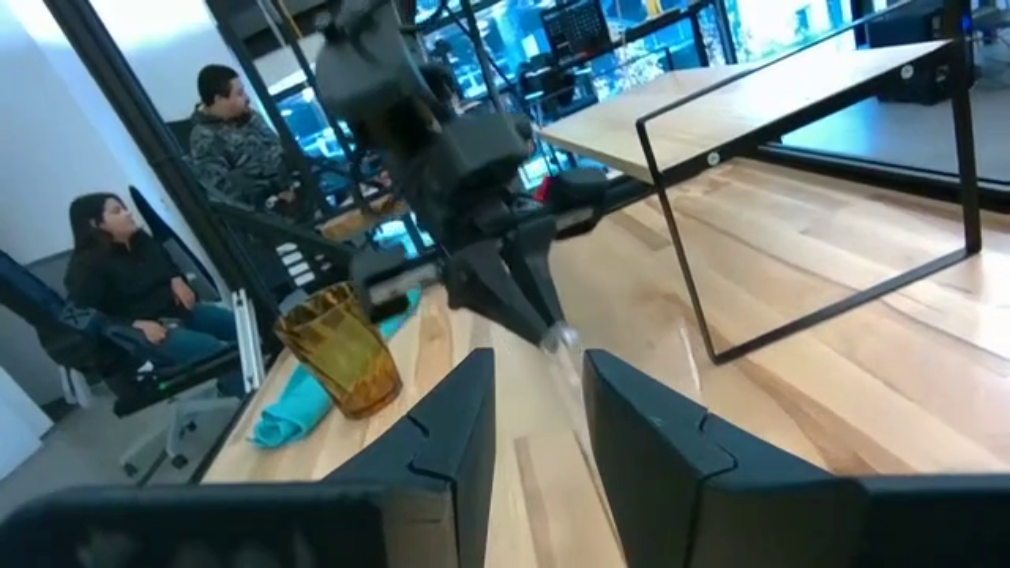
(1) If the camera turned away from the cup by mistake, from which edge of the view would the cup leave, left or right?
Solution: Left
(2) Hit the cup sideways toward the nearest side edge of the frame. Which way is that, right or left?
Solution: Left
